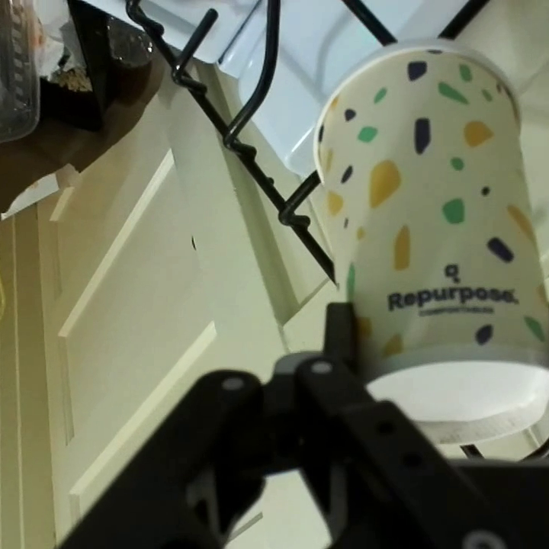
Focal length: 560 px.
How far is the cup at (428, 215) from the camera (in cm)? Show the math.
Physical span ≈ 12.7 cm
Edges: (401, 43), (464, 443)
Span in pixels = √((464 - 401)² + (443 - 43)²) = 405 px
Distance = focal length × physical span / span in pixels = 560 × 12.7 / 405 = 17.6 cm
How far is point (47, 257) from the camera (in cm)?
157.8
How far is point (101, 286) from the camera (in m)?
1.232
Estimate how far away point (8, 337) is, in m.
1.387
